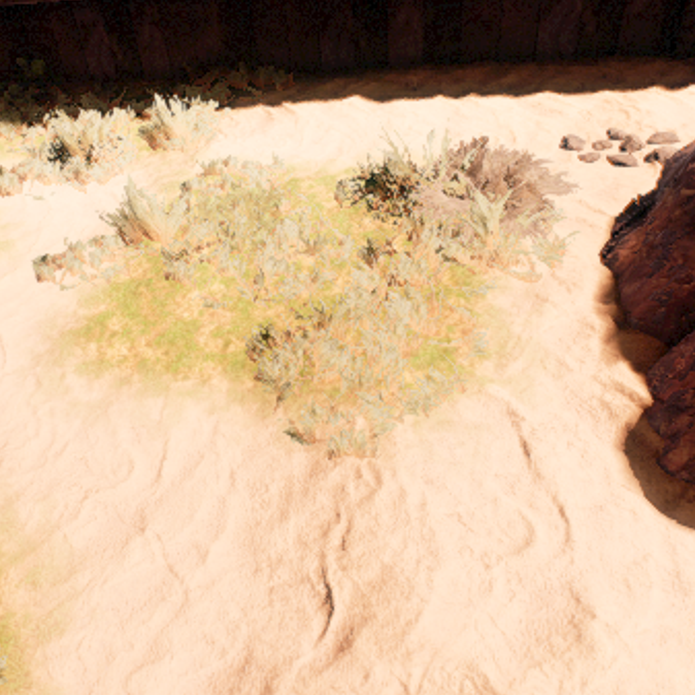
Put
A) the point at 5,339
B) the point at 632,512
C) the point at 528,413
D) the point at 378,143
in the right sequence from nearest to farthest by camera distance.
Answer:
the point at 632,512 → the point at 528,413 → the point at 5,339 → the point at 378,143

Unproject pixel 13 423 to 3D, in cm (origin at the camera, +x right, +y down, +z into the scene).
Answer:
(-143, 32, 270)

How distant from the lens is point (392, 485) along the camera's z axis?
248cm

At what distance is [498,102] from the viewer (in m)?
4.74

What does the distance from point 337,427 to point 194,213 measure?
1771mm

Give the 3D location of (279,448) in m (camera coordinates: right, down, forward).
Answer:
(-0.28, 0.37, 2.59)

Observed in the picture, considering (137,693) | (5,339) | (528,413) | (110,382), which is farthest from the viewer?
(5,339)

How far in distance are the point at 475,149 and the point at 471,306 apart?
853 millimetres

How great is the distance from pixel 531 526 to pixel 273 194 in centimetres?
222

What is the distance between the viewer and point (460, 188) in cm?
355

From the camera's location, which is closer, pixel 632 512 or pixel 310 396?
pixel 632 512

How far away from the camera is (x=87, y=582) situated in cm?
219

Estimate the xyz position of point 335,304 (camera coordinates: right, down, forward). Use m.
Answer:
(-0.07, -0.21, 2.97)

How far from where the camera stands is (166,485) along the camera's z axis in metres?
2.49

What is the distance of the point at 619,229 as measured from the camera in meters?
3.42

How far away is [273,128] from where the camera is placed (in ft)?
15.5

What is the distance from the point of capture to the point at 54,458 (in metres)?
2.56

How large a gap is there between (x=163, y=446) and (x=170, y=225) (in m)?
1.48

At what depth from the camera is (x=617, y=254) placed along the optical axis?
3.31m

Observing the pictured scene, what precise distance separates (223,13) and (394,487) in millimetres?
4545

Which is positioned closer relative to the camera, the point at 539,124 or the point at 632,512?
the point at 632,512

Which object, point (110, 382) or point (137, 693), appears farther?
point (110, 382)

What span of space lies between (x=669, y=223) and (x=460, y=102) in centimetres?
223
